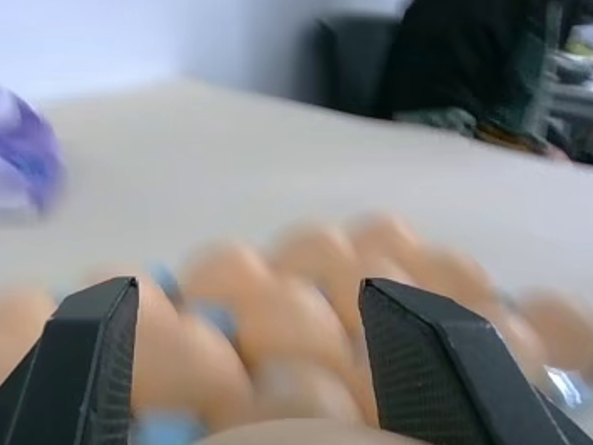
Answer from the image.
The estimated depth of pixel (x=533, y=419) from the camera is 7 cm.
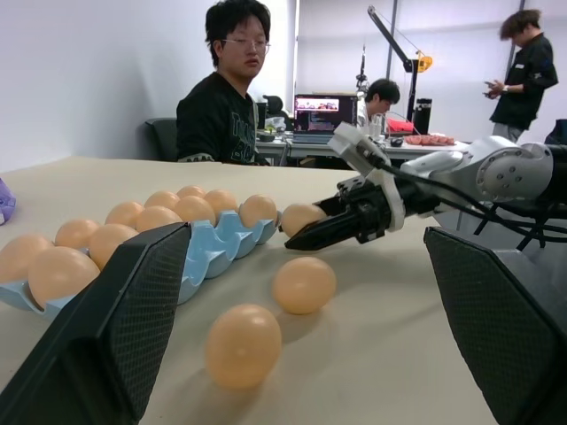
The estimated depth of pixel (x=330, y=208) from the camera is 37 cm.
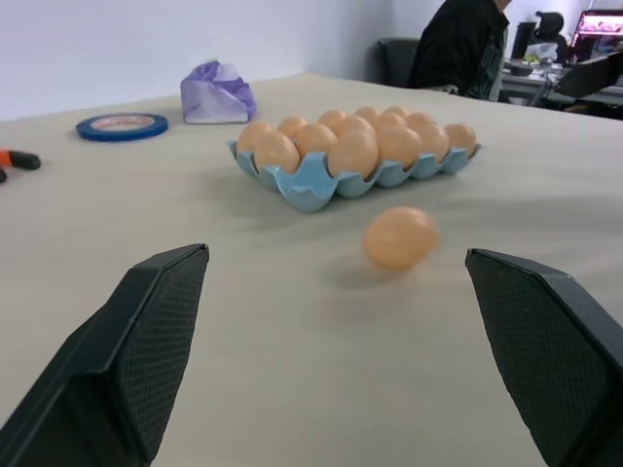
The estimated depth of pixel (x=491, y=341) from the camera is 9 cm.
